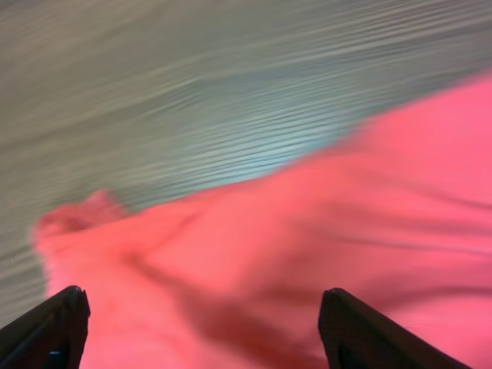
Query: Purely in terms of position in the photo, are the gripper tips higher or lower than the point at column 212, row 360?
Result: higher
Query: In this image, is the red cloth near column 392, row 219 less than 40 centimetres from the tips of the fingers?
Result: yes
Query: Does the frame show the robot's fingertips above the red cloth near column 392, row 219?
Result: no
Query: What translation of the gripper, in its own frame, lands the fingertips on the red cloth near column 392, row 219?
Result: right by 13.8 centimetres, down by 5.4 centimetres, forward by 13.9 centimetres
